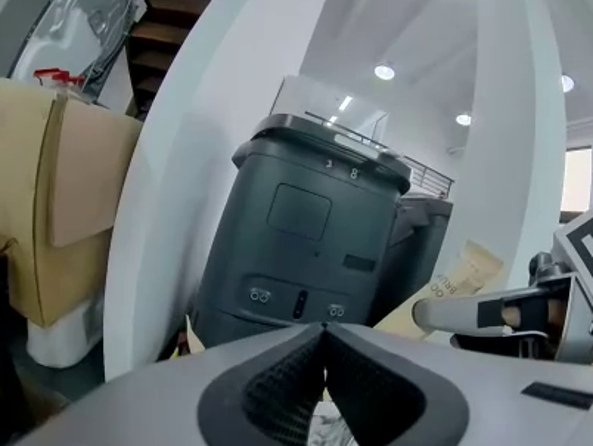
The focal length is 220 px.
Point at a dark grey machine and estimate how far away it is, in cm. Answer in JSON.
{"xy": [301, 238], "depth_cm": 59.6}
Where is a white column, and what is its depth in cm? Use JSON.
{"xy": [223, 81], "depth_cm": 56.9}
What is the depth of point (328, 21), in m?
4.00
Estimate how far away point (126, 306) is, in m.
0.42
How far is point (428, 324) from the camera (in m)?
0.17
